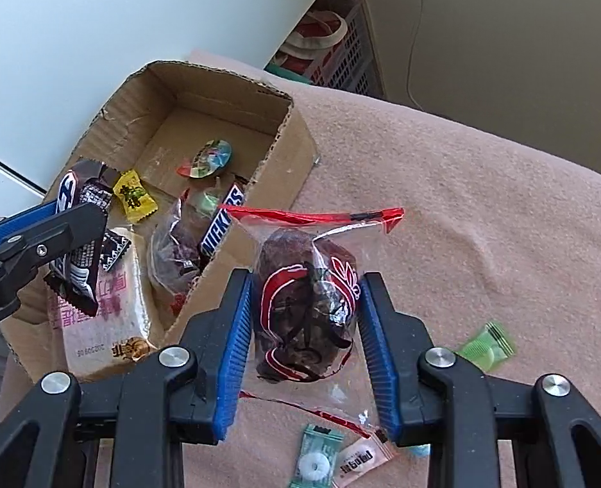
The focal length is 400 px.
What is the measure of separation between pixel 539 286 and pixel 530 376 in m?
0.055

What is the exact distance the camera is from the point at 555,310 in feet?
0.663

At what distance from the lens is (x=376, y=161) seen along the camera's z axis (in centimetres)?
26.6

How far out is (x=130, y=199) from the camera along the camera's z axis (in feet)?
1.022

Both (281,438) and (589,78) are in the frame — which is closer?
(281,438)

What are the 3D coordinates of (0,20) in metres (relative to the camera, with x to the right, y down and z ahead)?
(-0.240, -0.164, 0.207)

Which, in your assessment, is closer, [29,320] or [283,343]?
[283,343]

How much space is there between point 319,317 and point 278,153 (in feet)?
0.476

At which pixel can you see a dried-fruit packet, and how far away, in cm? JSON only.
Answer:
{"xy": [307, 304], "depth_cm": 10.3}

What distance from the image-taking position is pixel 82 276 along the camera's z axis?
184 mm

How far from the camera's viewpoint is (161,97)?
326 mm

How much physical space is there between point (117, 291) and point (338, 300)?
0.201 m

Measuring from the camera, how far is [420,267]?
237 millimetres

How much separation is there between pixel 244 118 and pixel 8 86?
209 mm

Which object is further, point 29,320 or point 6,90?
point 29,320

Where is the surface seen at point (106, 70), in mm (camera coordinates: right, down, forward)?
(-188, -159, 320)

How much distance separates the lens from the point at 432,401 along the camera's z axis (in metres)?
0.075

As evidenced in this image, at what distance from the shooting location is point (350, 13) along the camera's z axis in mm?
668
